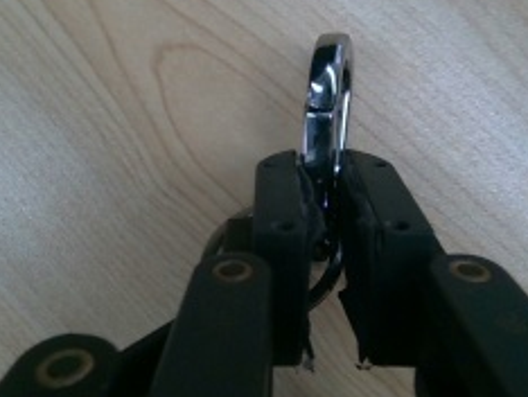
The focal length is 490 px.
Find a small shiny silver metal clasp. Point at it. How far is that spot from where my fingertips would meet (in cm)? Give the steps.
Where the fingertips would meet: at (317, 192), depth ~ 11.2 cm
Small shiny silver metal clasp: at (330, 68), depth ~ 8.3 cm
Ahead = object depth - fingertip depth = 8.3 - 11.2 = -2.9 cm
Right of the fingertips ~ 0.0 cm
Down from the fingertips ~ -2.3 cm
Total distance = sqrt(ahead**2 + right**2 + down**2) = sqrt((-2.9)**2 + 0.0**2 + (-2.3)**2) = 3.7 cm
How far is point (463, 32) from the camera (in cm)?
11.3
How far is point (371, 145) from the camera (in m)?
0.114
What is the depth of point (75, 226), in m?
0.115
